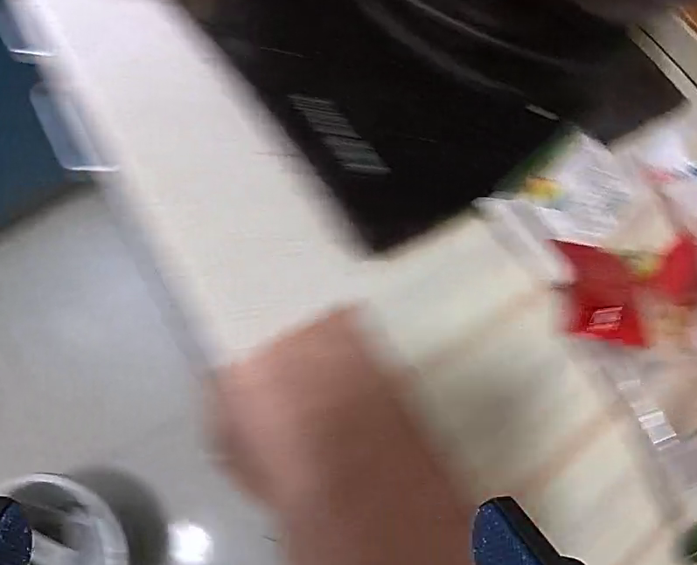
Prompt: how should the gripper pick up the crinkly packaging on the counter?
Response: Light pinch on an edge, don't crush it

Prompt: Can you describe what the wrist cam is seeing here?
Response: A motion-blurred view of a pale kitchen counter with a shiny black panel set on it and some red and white packaging off to the right. A bare hand or arm reaches in over the counter edge. Below is a light grey floor with a round white bin, and there are blue cabinet fronts at the upper left.

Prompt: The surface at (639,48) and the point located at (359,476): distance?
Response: 512 mm

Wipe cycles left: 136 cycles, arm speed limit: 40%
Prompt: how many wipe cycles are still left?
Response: There are 136 cycles left.

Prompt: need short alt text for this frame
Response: Blurry kitchen counter with arm and packaging

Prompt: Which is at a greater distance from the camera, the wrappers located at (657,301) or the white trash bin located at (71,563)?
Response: the white trash bin

